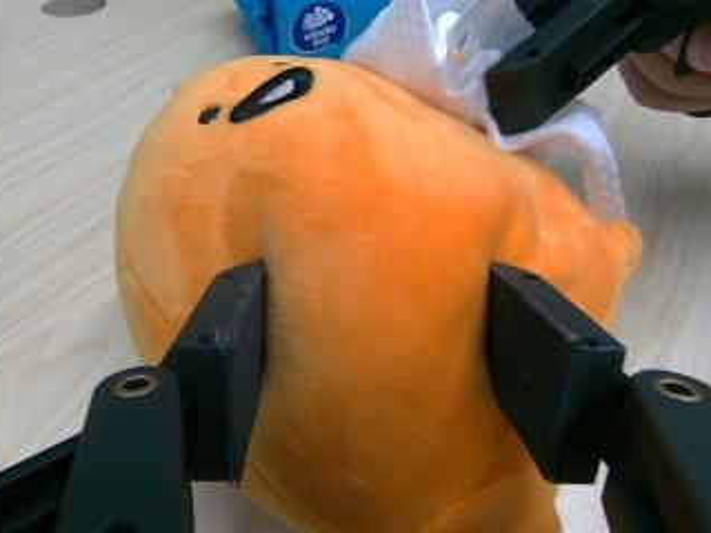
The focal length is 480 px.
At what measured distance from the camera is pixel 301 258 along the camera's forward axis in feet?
0.289

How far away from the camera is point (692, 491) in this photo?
1.95 inches

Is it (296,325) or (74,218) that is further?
(74,218)

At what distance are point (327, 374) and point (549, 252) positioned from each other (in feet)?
0.191

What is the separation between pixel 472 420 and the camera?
0.089 metres

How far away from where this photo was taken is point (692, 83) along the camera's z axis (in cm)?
18.9

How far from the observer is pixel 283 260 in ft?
0.294

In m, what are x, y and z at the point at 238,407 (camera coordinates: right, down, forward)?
(-0.017, 0.021, 0.071)

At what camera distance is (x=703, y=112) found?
0.709 feet

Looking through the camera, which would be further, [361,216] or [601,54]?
[601,54]

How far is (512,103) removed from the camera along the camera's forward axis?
5.31 inches

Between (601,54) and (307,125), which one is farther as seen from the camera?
(601,54)

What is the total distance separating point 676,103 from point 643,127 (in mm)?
105

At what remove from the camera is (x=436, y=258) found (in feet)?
0.295

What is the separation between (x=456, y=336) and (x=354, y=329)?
0.063 feet

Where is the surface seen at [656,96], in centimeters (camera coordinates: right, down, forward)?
(12.5, -7.1, 20.5)

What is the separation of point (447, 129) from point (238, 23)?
1.070 feet

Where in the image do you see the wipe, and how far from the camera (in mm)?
(436,56), 130 mm
